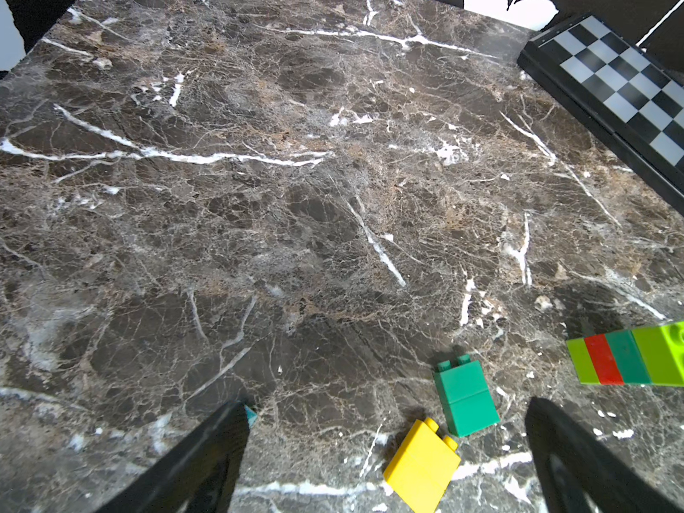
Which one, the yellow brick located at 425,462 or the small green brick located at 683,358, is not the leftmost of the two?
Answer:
the small green brick
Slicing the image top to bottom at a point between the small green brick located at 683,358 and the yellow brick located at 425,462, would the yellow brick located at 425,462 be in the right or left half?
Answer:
left
